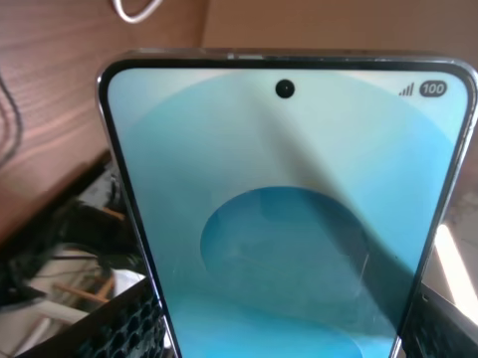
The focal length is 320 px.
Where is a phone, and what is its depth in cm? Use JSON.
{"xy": [289, 150], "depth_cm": 6.7}
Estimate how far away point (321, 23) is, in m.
0.74
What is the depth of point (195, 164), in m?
0.07
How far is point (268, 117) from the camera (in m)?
0.06
